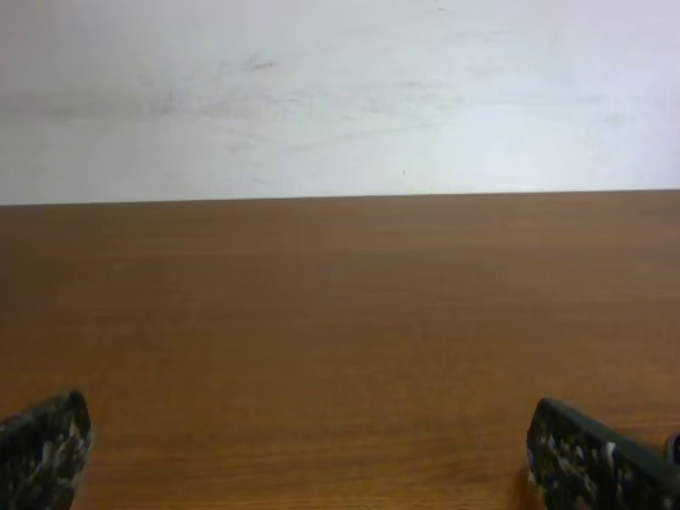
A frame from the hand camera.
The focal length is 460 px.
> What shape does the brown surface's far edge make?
A nearly straight line
> What depth does the camera see the white wall @ [318, 85] at? Reply in plain English.
The white wall @ [318, 85] sits about 22.1 inches away.
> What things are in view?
Brown wood-like surface, white wall, two dark speckled gripper fingers
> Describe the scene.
A bare brown surface with a wood-like grain fills most of the view, with a scuffed white wall behind it. Two dark, speckled gripper fingers show at the lower left and lower right corners. Nothing is resting on the visible part of the surface.
